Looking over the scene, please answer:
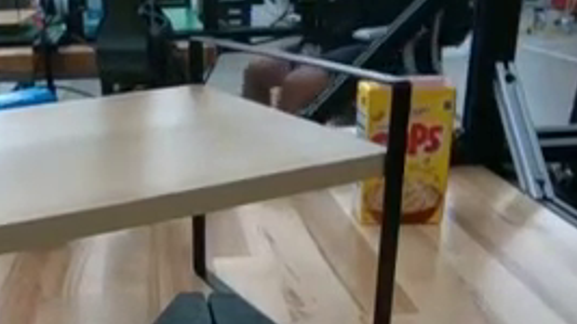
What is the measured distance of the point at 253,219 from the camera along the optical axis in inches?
25.96

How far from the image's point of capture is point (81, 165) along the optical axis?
325 mm

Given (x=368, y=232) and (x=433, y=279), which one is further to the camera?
(x=368, y=232)

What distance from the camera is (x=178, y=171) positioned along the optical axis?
0.32 metres

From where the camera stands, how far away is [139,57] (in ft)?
2.22

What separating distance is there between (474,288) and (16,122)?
0.35 metres

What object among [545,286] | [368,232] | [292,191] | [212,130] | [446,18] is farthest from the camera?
[446,18]

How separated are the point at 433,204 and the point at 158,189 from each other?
405mm

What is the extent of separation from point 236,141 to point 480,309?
239mm

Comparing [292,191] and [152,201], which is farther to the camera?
[292,191]

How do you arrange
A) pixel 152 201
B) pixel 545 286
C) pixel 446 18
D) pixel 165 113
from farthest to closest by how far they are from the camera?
pixel 446 18 → pixel 545 286 → pixel 165 113 → pixel 152 201

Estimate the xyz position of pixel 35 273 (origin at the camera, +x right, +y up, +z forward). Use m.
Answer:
(-0.200, -0.088, 0.529)

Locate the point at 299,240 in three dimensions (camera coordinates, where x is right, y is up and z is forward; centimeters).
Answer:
(0.7, -6.8, 61.4)

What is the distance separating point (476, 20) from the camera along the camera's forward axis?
77.8 cm

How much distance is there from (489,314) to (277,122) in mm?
216

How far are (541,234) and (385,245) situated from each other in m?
0.33

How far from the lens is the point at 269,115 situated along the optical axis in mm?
426

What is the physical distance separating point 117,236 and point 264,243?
0.427ft

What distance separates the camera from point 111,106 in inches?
17.36

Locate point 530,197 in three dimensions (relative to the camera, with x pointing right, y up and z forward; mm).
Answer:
(229, -36, 736)

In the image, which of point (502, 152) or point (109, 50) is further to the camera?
point (502, 152)

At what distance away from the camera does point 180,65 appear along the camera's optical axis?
27.90 inches

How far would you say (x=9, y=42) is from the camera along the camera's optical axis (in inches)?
70.97
